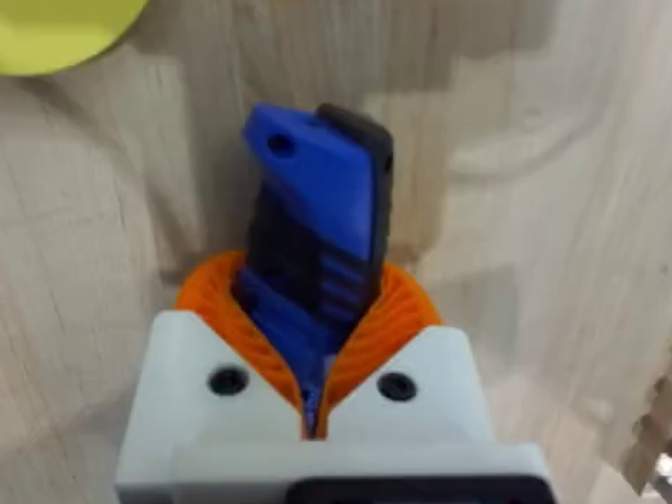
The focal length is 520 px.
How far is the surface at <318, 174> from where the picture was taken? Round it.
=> roughly 15 centimeters
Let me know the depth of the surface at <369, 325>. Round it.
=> roughly 16 centimeters
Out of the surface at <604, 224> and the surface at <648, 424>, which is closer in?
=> the surface at <604, 224>
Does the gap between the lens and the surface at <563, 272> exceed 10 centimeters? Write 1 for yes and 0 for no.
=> 1
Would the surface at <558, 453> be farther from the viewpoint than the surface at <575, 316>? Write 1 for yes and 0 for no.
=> 1
